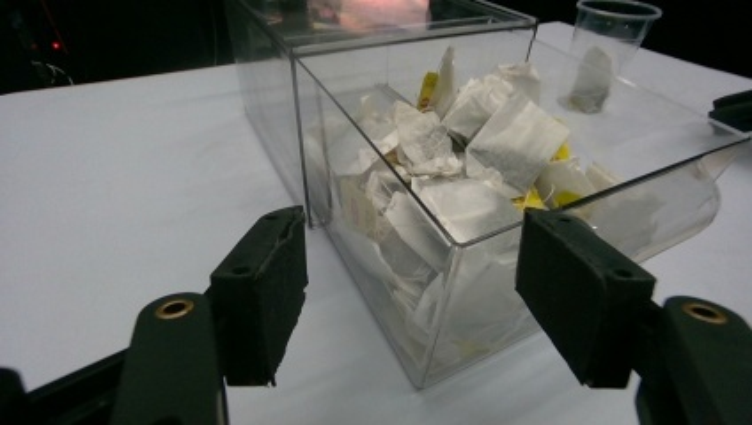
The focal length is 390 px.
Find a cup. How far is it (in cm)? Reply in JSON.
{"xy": [614, 22], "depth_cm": 33.5}
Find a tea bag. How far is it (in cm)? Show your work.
Location: (518, 140)
Edges: (485, 127), (542, 169)
Size in pixels = √((542 − 485)² + (169 − 127)²) = 71 px
Real size ≈ 3.8 cm
Depth = focal length × real size / size in pixels = 390 × 3.8 / 71 = 20.9 cm
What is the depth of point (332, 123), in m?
0.165
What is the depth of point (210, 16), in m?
1.712
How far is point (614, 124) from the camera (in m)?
0.217
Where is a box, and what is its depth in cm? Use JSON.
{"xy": [421, 224], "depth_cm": 11.7}
